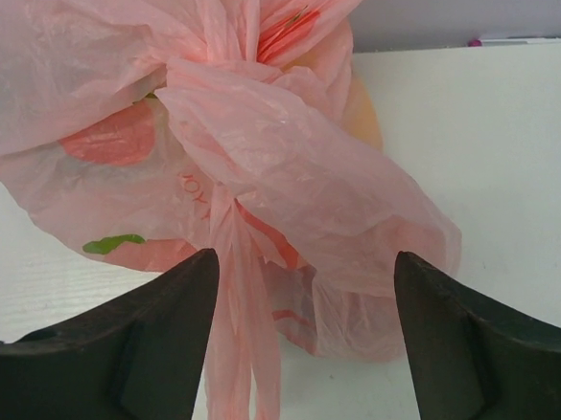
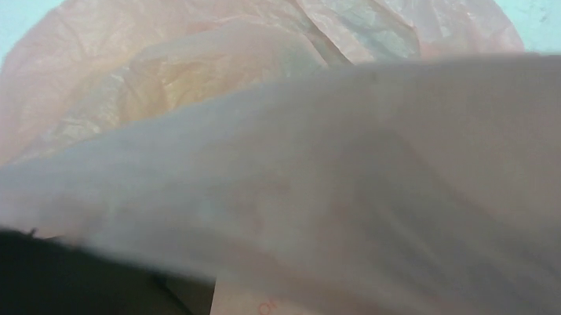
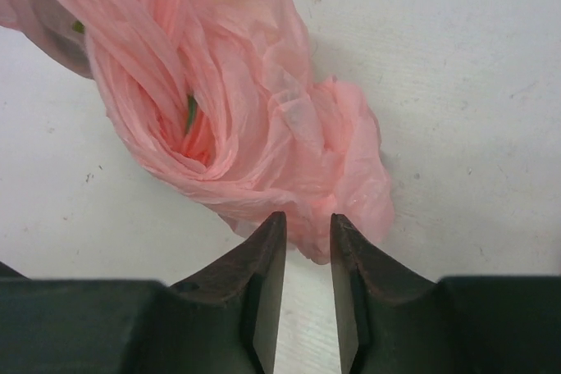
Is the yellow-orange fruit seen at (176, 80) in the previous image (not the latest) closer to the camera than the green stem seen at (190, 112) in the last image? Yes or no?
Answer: No.
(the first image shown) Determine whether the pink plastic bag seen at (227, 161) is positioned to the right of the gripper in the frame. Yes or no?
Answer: No.
